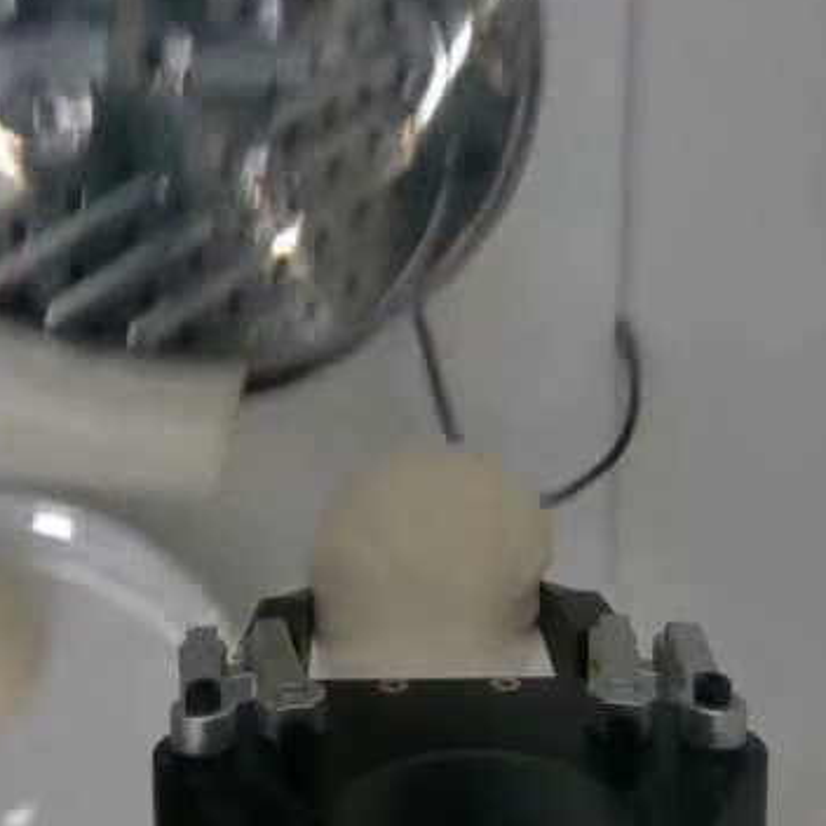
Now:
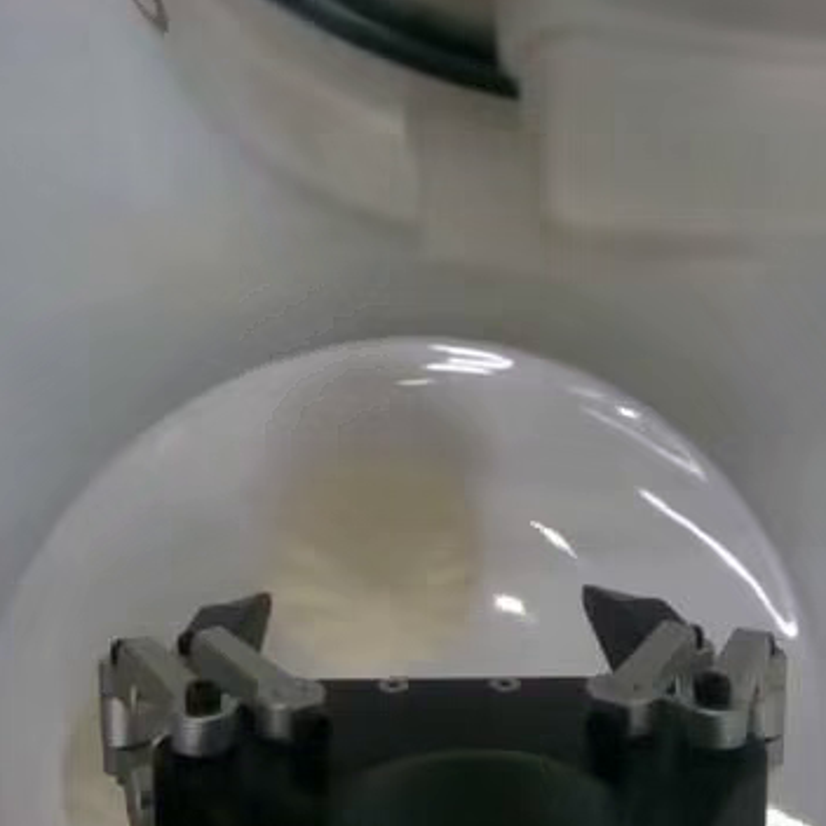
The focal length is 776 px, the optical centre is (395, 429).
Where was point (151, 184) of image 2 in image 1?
out of view
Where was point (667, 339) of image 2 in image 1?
[216, 515]
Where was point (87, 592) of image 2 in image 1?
out of view
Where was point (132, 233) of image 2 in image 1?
out of view
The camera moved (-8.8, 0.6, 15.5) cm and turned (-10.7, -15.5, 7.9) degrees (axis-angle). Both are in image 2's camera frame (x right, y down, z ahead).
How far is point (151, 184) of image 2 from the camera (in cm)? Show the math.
In image 1: out of view, so can't triangulate
Depth by eye: about 28.9 cm
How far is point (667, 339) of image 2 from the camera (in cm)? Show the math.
In image 1: (216, 515)
Lens distortion: small
Without the rotation = (216, 515) rotated by (10.7, 15.5, -7.9) degrees = (432, 378)
Shift in x = 432 - 667 = -235 px
Pixels from centre = 432 - 395 = 37 px
Depth = (focal length * move right - pixels from centre * move ahead) / shift = (776 * (-8.8) - 37 * 15.5) / (-235) = (-6828.8 - 573.5) / (-235) = -7402.3 / (-235) = 31.5 cm
